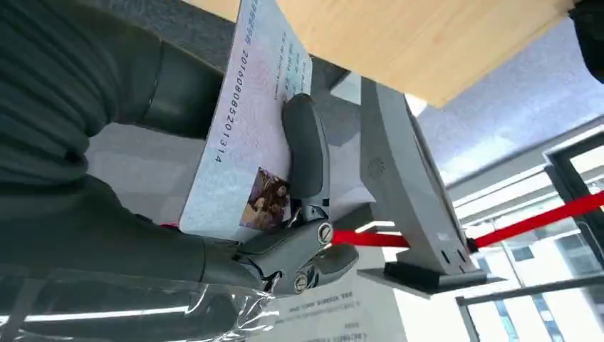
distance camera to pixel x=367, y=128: 1.37 m
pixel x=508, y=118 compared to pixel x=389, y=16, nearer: Pixel x=389, y=16
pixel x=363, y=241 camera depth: 1.07 m
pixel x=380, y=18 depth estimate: 0.36 m
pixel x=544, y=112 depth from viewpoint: 2.23 m
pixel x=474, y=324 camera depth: 3.39 m
